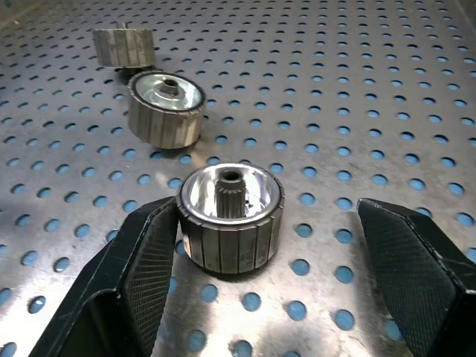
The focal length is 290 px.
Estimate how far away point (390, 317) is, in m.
0.09
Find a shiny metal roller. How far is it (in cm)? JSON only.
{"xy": [123, 47], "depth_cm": 17.2}
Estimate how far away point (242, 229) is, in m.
0.09
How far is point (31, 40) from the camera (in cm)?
24.9
